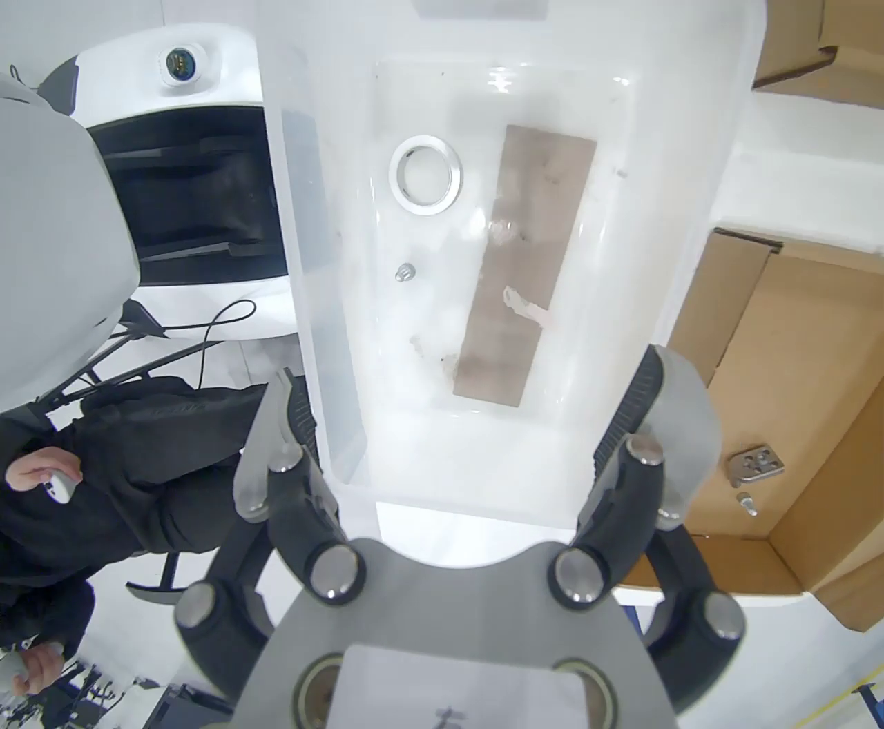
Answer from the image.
How broad is the flat cardboard strip (cm)? Tell me briefly. -> Best guess: 5.8 cm.
Which is closest to the camera between the small bolt and the small metal bracket? Answer in a sentence. -> The small bolt is closest.
how long is the thing, the flat cardboard strip
[cm] Tell me briefly. -> close to 21.4 cm
How much is the distance from the small metal bracket at (757, 464) to the flat cardboard strip at (545, 180) (cm)? Tell me briefly. -> Best guess: 31.4 cm.
